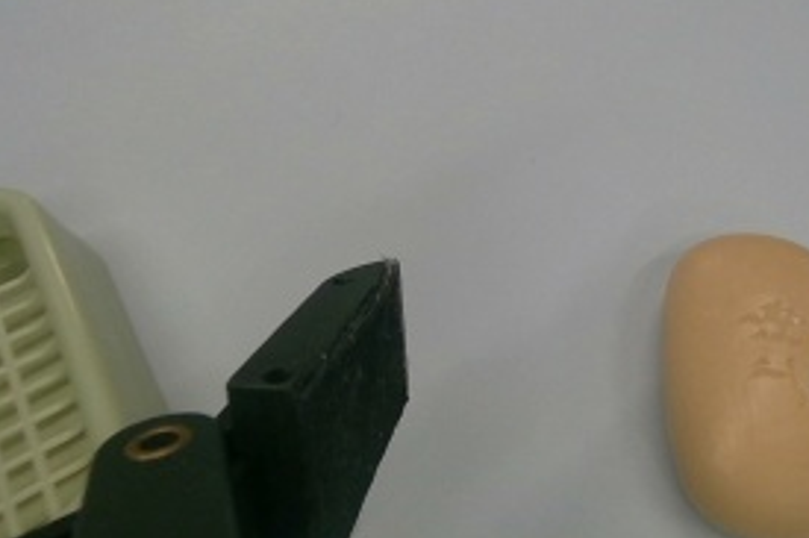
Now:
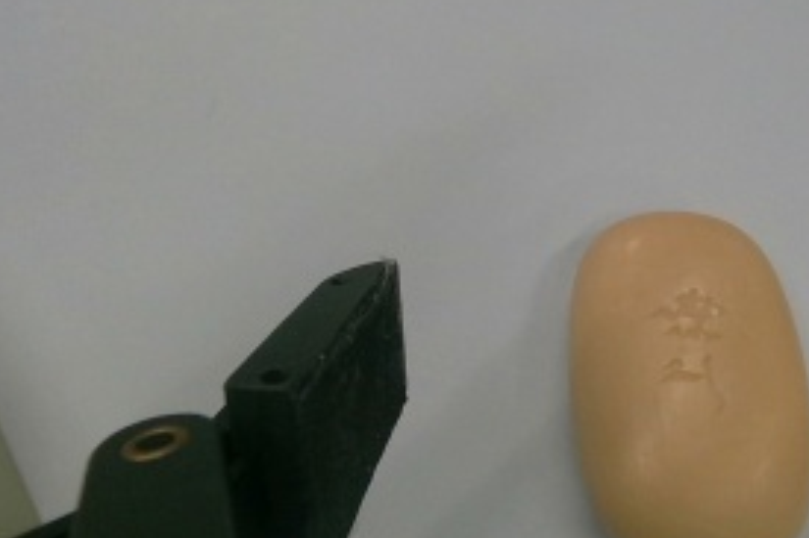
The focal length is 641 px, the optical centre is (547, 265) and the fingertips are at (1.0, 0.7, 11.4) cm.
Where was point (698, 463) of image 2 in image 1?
[783, 448]
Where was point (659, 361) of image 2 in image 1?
[747, 359]
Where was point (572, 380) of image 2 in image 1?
[663, 372]
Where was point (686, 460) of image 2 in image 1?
[772, 445]
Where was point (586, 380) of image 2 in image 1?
[678, 373]
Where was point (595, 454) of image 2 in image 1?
[688, 436]
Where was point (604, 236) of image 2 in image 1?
[693, 252]
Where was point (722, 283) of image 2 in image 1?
[802, 297]
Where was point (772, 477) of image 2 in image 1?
out of view
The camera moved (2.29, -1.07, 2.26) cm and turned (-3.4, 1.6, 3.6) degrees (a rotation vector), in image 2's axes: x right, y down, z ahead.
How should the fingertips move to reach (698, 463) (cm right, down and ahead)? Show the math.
Match in image 1: (783, 448)
Lens distortion: small
Without the rotation = (783, 448) rotated by (3.4, -1.6, -3.6) degrees = (769, 392)
Disparity in x = 769 - 698 = 71 px
Pixels from centre = 769 - 547 = 222 px
Depth = (focal length * move right - pixels from centre * move ahead) / disparity = (641 * 2.29 - 222 * 2.26) / 71 = (1467.89 - 501.72) / 71 = 966.17 / 71 = 13.6 cm
Right of the camera = (x - centre x) * depth / focal length = (698 - 547) * 13.6 / 641 = 3.2 cm
Down from the camera = (y - centre y) * depth / focal length = (463 - 265) * 13.6 / 641 = 4.2 cm
Offset = (right, down, depth) - fingertips = (3.2, 4.2, 13.6) - (1.0, 0.7, 11.4) = (2.2, 3.5, 2.2) cm
Would closing now pinch that exact spot? no
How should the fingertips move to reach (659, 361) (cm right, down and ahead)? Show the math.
Match in image 1: (747, 359)
Lens distortion: small
Without the rotation = (747, 359) rotated by (3.4, -1.6, -3.6) degrees = (731, 308)
Disparity in x = 731 - 659 = 72 px
Pixels from centre = 731 - 547 = 184 px
Depth = (focal length * move right - pixels from centre * move ahead) / disparity = (641 * 2.29 - 184 * 2.26) / 72 = (1467.89 - 415.84) / 72 = 1052.05 / 72 = 14.6 cm
Right of the camera = (x - centre x) * depth / focal length = (659 - 547) * 14.6 / 641 = 2.6 cm
Down from the camera = (y - centre y) * depth / focal length = (361 - 265) * 14.6 / 641 = 2.2 cm
Offset = (right, down, depth) - fingertips = (2.6, 2.2, 14.6) - (1.0, 0.7, 11.4) = (1.6, 1.5, 3.2) cm
Would closing now pinch that exact spot? no
